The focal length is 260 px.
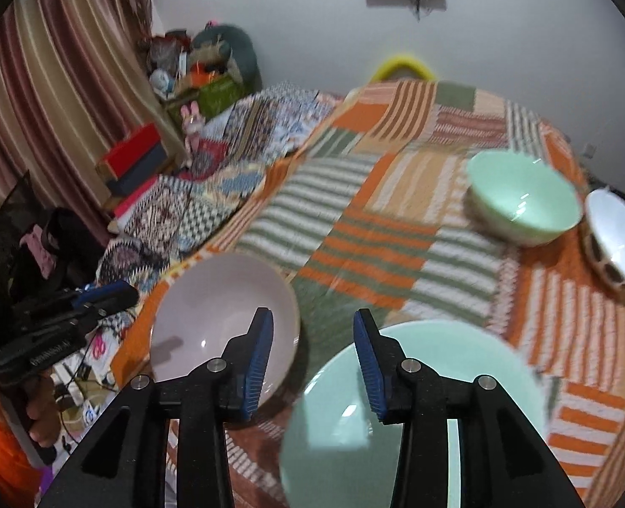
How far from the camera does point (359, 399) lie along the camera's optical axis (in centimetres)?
16.2

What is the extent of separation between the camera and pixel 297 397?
19.7 cm

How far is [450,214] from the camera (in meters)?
0.27

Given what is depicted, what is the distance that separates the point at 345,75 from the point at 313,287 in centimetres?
147.6

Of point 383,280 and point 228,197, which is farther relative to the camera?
point 228,197

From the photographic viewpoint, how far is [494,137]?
42.0 centimetres

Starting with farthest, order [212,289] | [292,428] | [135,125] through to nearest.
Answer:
[135,125] → [212,289] → [292,428]

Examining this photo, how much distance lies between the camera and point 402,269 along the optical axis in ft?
0.79

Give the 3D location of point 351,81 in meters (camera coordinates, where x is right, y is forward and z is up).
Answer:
(0.230, 1.275, 1.011)

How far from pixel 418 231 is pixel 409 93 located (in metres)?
0.55

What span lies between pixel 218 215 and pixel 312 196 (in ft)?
1.11

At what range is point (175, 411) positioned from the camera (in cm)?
6.2

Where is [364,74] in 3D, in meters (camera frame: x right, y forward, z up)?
(0.295, 1.207, 1.022)

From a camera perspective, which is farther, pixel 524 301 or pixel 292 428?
pixel 524 301

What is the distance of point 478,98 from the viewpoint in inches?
19.18

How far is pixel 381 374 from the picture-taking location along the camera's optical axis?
74mm

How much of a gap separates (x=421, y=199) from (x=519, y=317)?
0.597ft

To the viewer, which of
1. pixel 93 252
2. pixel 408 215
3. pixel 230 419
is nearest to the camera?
pixel 230 419

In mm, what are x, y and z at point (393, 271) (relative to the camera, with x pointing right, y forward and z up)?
(78, 244, -17)

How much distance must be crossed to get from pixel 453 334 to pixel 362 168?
0.27 meters

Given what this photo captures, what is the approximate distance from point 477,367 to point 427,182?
0.774ft

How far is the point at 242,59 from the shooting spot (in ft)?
3.94

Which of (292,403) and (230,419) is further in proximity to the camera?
(292,403)
